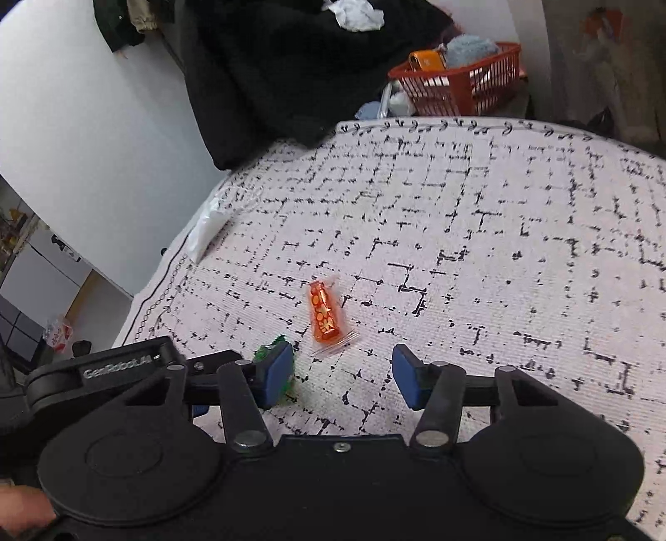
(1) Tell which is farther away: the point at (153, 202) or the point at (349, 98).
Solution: the point at (153, 202)
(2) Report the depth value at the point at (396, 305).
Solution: around 24.0 centimeters
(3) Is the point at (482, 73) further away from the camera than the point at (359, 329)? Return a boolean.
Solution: true
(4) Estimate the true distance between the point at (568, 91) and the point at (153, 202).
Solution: around 155.0 centimeters
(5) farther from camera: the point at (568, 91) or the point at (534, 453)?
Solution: the point at (568, 91)
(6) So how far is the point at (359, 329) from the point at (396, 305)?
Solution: around 3.5 centimeters
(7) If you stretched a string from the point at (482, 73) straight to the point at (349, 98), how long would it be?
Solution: around 20.6 centimeters
